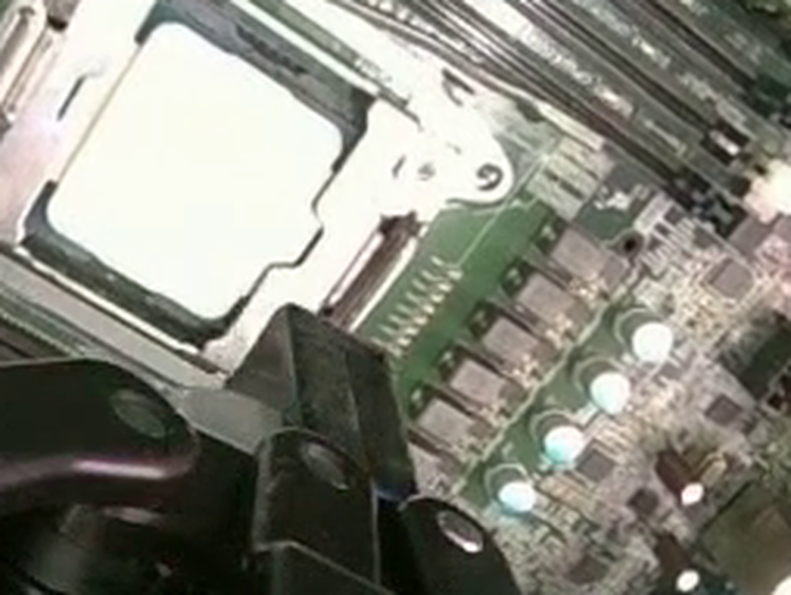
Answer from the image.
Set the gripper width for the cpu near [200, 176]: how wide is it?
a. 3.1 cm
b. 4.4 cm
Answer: b
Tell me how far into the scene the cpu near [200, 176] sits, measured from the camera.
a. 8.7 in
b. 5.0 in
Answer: a
